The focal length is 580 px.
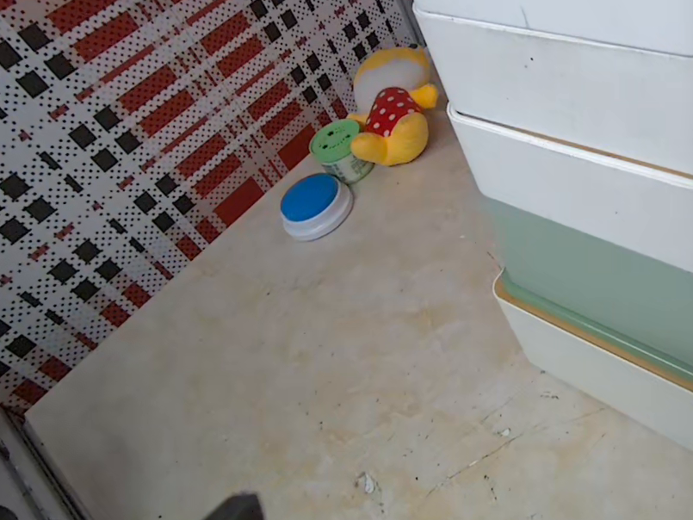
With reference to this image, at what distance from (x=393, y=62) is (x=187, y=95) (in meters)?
0.262

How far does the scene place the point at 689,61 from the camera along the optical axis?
0.597 ft

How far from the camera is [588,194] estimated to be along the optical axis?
27.6cm

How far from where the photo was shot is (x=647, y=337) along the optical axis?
33.4 centimetres

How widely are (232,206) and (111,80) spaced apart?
0.213 meters

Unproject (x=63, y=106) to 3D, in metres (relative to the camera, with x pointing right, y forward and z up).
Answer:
(-0.291, 0.754, 0.163)

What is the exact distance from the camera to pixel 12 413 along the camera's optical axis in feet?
2.621

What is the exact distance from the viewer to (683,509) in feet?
1.205

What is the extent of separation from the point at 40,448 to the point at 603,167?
667 millimetres

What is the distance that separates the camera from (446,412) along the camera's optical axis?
513mm

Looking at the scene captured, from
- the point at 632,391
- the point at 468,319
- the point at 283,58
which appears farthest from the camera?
the point at 283,58

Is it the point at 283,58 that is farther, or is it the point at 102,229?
the point at 283,58

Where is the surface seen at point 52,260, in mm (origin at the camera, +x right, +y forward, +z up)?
(-312, 804, 6)

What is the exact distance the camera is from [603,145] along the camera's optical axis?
0.248 m

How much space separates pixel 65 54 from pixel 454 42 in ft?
1.899

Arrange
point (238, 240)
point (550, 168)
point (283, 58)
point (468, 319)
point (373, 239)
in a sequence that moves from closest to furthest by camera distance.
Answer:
1. point (550, 168)
2. point (468, 319)
3. point (373, 239)
4. point (238, 240)
5. point (283, 58)

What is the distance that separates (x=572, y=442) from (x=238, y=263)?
475 mm

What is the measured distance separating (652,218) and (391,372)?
351 mm

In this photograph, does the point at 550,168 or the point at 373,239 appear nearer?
the point at 550,168

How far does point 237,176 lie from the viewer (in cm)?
89.9

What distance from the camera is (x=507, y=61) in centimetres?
25.9

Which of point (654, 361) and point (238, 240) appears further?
point (238, 240)

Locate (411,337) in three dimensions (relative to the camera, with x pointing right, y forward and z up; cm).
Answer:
(6.7, 58.0, -6.9)
